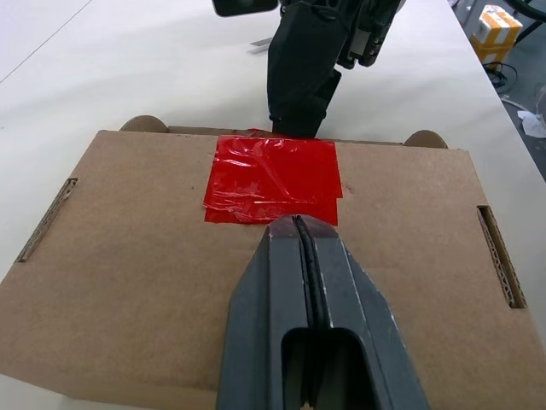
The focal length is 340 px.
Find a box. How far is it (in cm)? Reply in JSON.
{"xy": [120, 284], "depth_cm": 9.6}
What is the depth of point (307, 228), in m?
0.086
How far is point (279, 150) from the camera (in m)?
0.126
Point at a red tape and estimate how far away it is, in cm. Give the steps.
Position in the image: (264, 179)
Opposite edges: (209, 178), (339, 182)
Size in pixels = √((339 - 209)² + (182 - 178)²) = 130 px
True size ≈ 4.6 cm
Distance = focal length × true size / size in pixels = 340 × 4.6 / 130 = 12.0 cm
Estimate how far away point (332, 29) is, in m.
0.145
